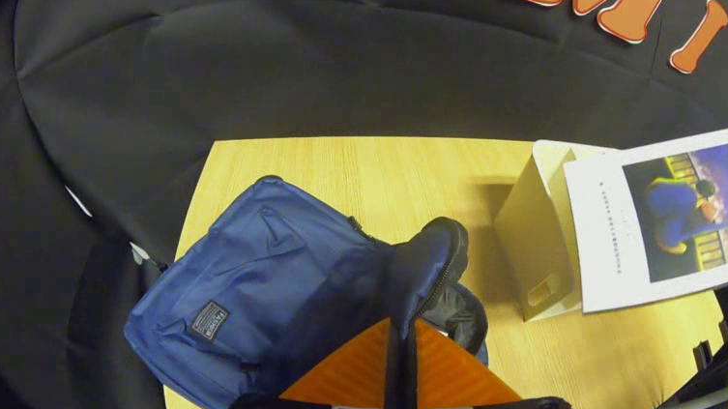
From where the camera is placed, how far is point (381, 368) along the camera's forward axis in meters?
0.098

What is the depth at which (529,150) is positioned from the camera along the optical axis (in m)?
0.661

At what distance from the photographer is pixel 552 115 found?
583mm

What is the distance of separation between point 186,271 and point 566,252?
1.508ft

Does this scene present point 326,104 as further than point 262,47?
Yes

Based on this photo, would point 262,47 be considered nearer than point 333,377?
No

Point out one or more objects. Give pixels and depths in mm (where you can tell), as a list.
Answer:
- wooden table (377, 173): 593 mm
- blue schoolbag (242, 299): 318 mm
- white bookshelf (537, 231): 396 mm
- book (677, 217)

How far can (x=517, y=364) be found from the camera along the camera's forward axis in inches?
14.45

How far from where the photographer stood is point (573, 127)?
61.9 centimetres

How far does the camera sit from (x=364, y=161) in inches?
23.94

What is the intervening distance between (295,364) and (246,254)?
152mm

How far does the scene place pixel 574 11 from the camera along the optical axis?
1.065 ft

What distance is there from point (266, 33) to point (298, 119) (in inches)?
8.53

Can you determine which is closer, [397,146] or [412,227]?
[412,227]

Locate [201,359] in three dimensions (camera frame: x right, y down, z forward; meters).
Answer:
(-0.178, 0.186, 0.259)

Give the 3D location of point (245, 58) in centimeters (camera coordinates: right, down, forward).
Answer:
(-20.5, -27.2, 43.6)

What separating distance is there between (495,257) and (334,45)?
19.00 inches

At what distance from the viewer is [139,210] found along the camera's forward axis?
587 mm
